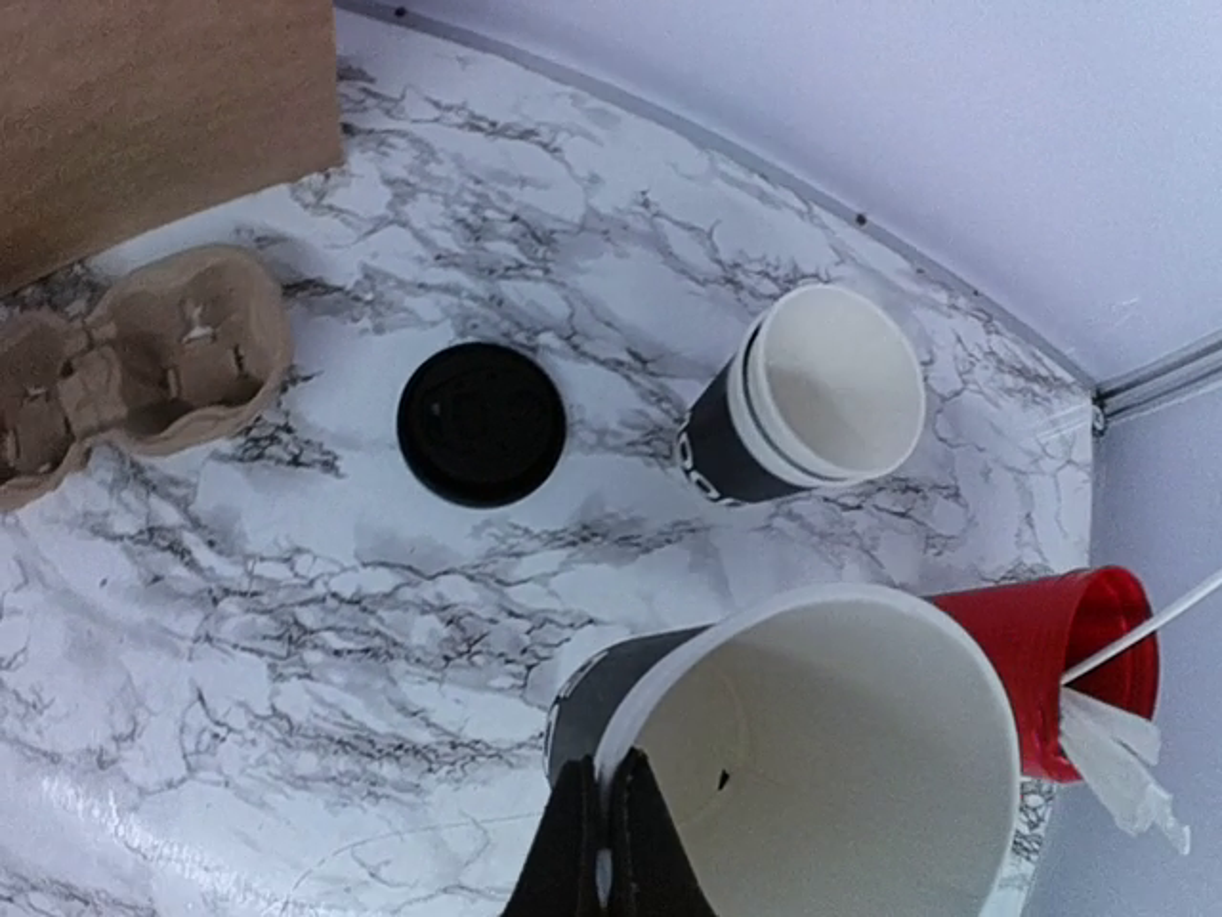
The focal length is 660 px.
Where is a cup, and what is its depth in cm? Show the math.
Position in the image: (816, 402)
Edge pixels: (732, 358), (888, 472)
Apparent size = sqrt((888 - 732)**2 + (472 - 358)**2) = 193 px
Physical size ~ 8.2 cm
Depth = focal length * physical size / apparent size = 660 * 8.2 / 193 = 28.0 cm
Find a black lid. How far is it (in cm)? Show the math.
Position in the image: (482, 411)
Edge pixels: (398, 426), (564, 426)
Apparent size = 564 - 398 = 166 px
Physical size ~ 8.6 cm
Depth = focal length * physical size / apparent size = 660 * 8.6 / 166 = 34.2 cm
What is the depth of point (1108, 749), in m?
0.182
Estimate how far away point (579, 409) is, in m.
0.364
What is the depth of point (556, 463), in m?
0.346
